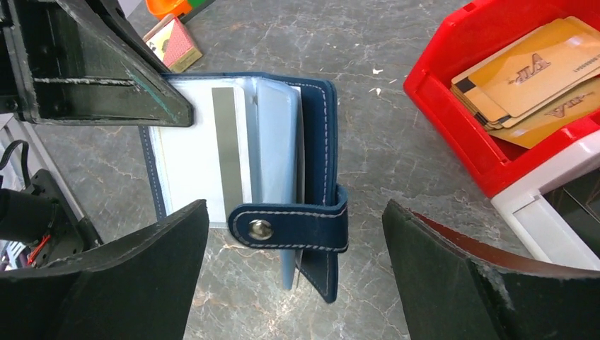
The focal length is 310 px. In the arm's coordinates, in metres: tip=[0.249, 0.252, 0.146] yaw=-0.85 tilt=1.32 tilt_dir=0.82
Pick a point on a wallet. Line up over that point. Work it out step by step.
Wallet: at (197, 171)
Going straight down, the gripper lands at: (295, 205)
Gap right in the image ≈ -0.066 m
Gap up in the image ≈ 0.030 m
Image right, in the arm's axes = (cos(yaw), sin(yaw)) = (cos(-0.85), sin(-0.85)) = (0.660, -0.751)
Image up, in the arm's axes = (-sin(yaw), cos(yaw)) = (0.751, 0.660)
Move = gap right × image right + gap up × image up = -0.066 × (0.660, -0.751) + 0.030 × (0.751, 0.660) = (-0.021, 0.069) m
Target = tip + move = (0.249, 0.252) + (-0.021, 0.069) = (0.228, 0.321) m
Length of the move = √((-0.021)² + 0.069²) = 0.072 m
Lined up already (within 0.02 m)? 0.072 ≥ 0.02, so no
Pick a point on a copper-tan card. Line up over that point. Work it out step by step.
Copper-tan card: at (552, 58)
Going straight down, the gripper lands at: (295, 205)
Gap right in the image ≈ 0.176 m
Gap up in the image ≈ 0.134 m
Image right, in the arm's axes = (cos(yaw), sin(yaw)) = (cos(-0.85), sin(-0.85)) = (0.660, -0.751)
Image up, in the arm's axes = (-sin(yaw), cos(yaw)) = (0.751, 0.660)
Move = gap right × image right + gap up × image up = 0.176 × (0.660, -0.751) + 0.134 × (0.751, 0.660) = (0.217, -0.044) m
Target = tip + move = (0.249, 0.252) + (0.217, -0.044) = (0.466, 0.208) m
Length of the move = √(0.217² + (-0.044)²) = 0.221 m
Lined up already (within 0.02 m)? 0.221 ≥ 0.02, so no
